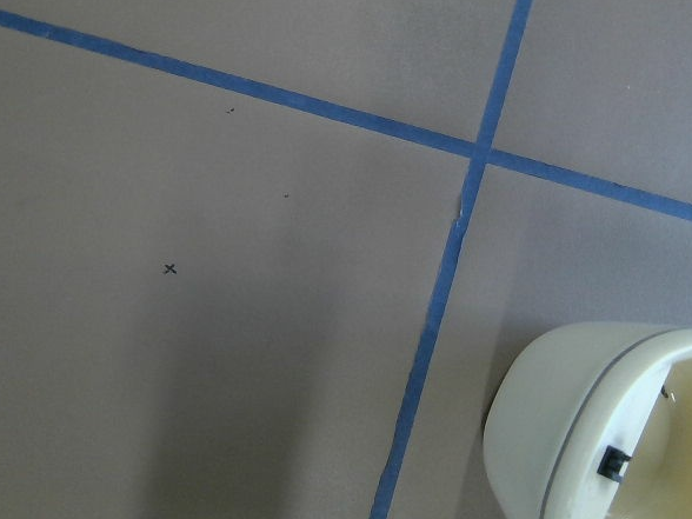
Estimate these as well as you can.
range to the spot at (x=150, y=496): 336 millimeters.
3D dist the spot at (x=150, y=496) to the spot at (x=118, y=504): 20 millimeters.
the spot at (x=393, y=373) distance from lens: 339 millimeters.
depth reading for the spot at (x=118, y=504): 336 millimeters.
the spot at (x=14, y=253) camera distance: 342 millimeters.
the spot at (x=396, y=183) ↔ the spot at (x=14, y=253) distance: 244 millimeters.
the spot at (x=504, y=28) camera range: 347 millimeters.
